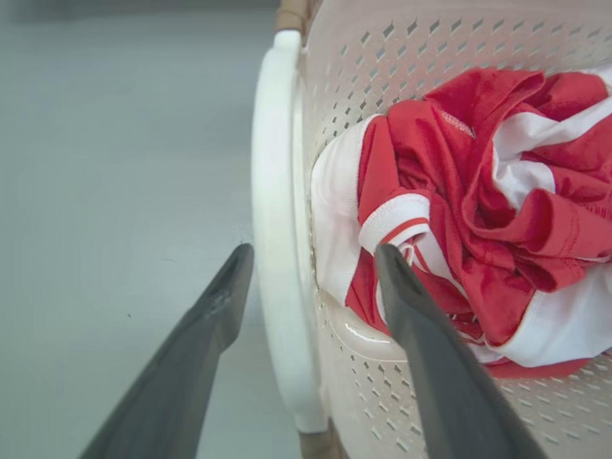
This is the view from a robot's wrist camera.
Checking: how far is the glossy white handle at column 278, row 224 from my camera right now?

0.068 metres.

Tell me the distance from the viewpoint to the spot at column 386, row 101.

0.191 metres.

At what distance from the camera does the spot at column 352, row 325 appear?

0.197 metres.

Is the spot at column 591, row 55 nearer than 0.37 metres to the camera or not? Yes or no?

Yes.

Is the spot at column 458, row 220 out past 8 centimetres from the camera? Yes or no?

Yes.

